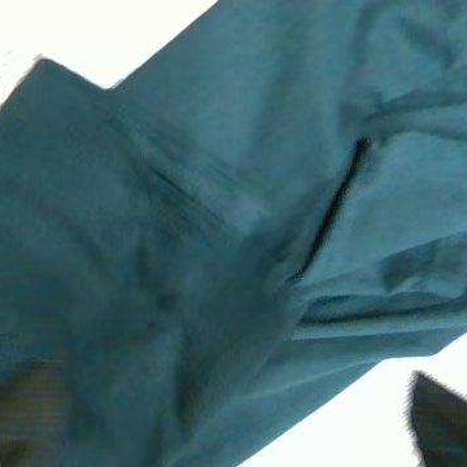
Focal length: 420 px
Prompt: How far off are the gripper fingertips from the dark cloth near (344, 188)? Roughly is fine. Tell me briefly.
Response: Approximately 0.14 m.

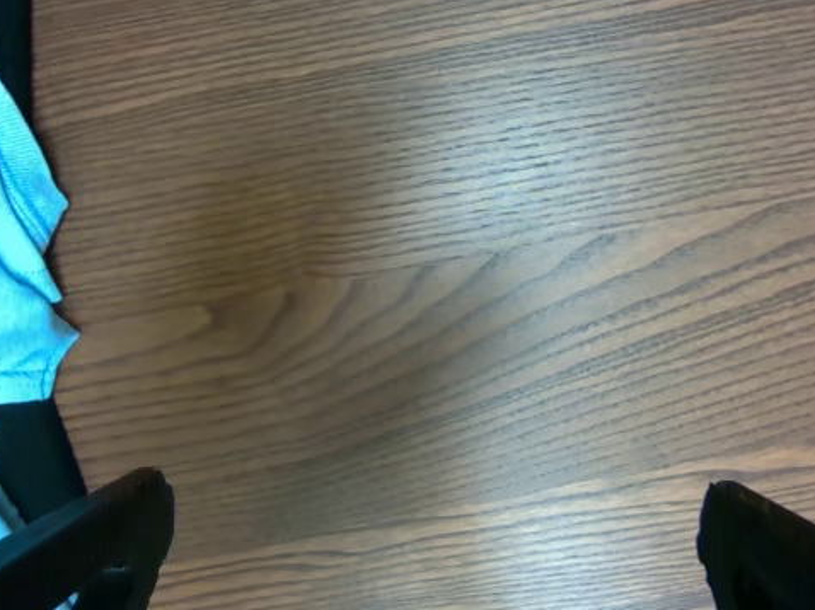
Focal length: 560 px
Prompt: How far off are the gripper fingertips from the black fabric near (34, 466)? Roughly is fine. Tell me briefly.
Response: Approximately 0.24 m.

